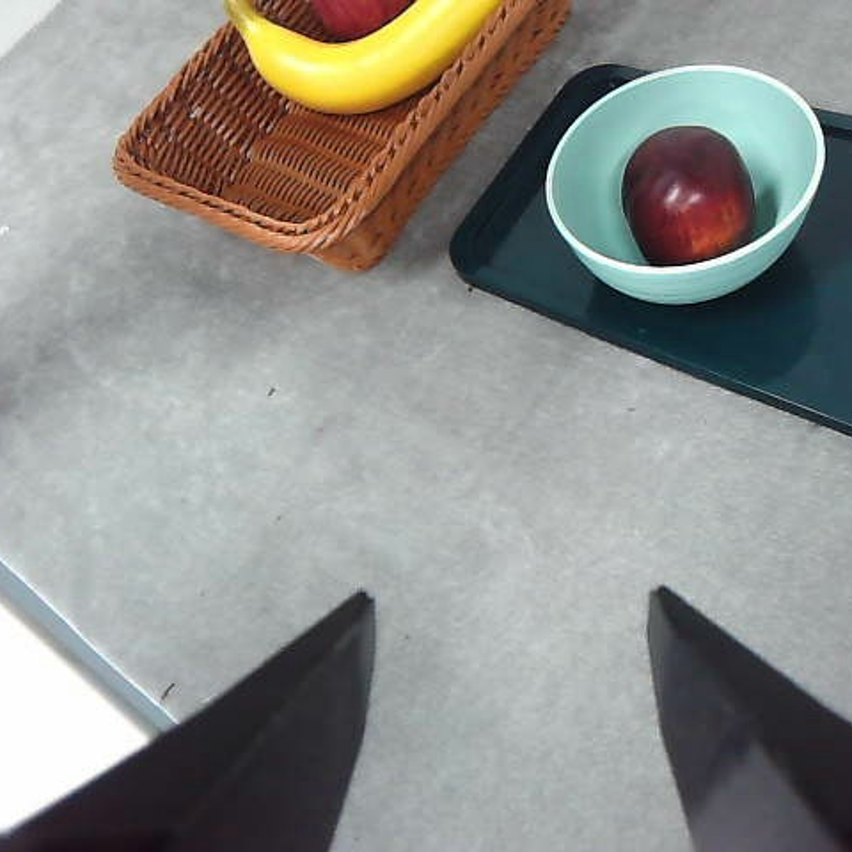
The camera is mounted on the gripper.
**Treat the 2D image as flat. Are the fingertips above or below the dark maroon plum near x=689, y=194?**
Below.

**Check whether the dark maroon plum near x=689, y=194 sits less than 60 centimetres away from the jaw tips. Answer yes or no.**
Yes.

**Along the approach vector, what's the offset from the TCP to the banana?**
40.9 centimetres.

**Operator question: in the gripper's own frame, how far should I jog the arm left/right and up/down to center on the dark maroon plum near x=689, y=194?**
Right by 7.8 centimetres and up by 3.9 centimetres.

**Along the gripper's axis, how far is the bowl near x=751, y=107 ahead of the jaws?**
29.5 centimetres.

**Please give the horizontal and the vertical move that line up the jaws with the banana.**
Left by 8.4 centimetres and up by 9.2 centimetres.

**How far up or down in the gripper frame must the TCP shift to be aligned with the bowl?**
Up by 7.4 centimetres.

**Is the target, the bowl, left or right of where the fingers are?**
Right.

